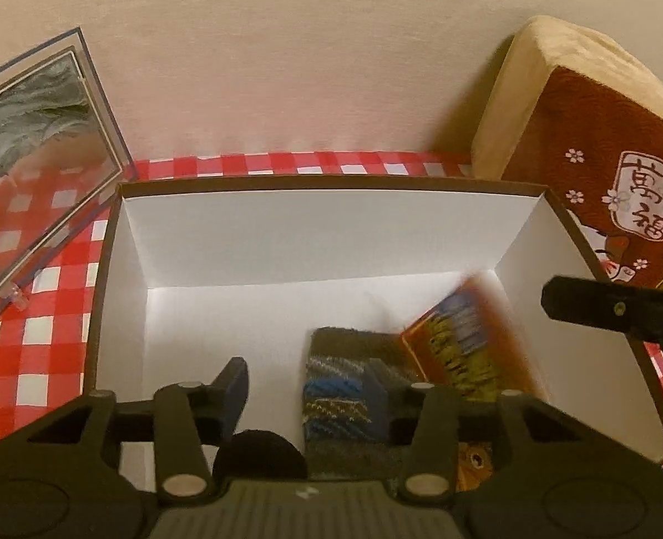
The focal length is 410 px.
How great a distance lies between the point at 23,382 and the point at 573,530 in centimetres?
34.7

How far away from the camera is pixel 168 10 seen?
0.317 m

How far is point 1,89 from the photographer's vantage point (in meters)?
0.231

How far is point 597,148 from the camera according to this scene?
11.13 inches

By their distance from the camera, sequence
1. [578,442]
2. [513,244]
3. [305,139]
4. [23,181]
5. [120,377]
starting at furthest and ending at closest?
[305,139] → [513,244] → [23,181] → [120,377] → [578,442]

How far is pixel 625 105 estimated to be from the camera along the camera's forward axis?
0.247 meters

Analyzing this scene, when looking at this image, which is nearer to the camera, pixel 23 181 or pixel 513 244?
pixel 23 181

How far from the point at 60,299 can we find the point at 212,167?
0.220m

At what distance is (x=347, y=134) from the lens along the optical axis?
487mm

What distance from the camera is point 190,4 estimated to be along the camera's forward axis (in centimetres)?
31.9

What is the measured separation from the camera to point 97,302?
191mm

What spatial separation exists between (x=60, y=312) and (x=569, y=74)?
17.82 inches

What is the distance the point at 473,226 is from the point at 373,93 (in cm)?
21.2

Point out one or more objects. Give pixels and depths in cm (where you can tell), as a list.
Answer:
- orange printed packet (469, 341)
- brown cardboard box (319, 225): 30.7 cm

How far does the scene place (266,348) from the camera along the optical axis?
315 mm

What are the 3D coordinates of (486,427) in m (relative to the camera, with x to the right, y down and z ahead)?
(0.037, 0.037, 0.088)

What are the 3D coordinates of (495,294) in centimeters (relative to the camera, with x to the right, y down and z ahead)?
(16.4, 2.5, 39.1)

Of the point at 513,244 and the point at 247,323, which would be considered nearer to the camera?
the point at 247,323
